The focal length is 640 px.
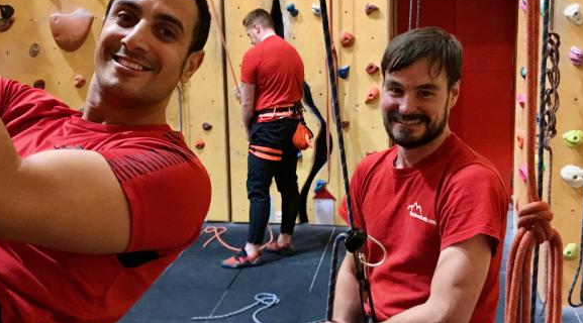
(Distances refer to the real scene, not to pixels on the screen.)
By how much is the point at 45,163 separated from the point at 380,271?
0.80 meters

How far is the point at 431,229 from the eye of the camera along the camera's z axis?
1.26m

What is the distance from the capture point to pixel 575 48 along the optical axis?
274cm

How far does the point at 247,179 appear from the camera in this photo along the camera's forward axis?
12.6 feet

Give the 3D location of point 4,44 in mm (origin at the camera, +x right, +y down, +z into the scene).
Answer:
(-1537, -625, 3370)

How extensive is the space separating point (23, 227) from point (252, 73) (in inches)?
109

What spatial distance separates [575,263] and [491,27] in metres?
1.87

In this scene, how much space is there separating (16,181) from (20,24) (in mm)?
3091

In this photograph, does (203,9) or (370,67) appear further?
(370,67)

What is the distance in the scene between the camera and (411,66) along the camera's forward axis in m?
1.33

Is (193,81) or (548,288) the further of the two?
(193,81)

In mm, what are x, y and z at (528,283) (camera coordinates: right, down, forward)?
(365, 187, 997)

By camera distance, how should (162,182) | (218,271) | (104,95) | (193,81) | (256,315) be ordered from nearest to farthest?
(162,182) → (104,95) → (256,315) → (218,271) → (193,81)

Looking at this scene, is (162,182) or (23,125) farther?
(23,125)

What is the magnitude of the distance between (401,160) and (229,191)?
294cm

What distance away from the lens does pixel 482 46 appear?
426cm

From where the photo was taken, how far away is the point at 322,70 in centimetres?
397

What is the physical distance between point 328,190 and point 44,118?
310 cm

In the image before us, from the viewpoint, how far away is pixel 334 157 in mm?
4113

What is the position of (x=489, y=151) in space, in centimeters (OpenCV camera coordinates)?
(136, -7, 441)

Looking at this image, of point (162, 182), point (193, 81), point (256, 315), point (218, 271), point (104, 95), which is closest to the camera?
point (162, 182)

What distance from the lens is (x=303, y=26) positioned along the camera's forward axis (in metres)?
3.95

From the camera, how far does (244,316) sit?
2.90m
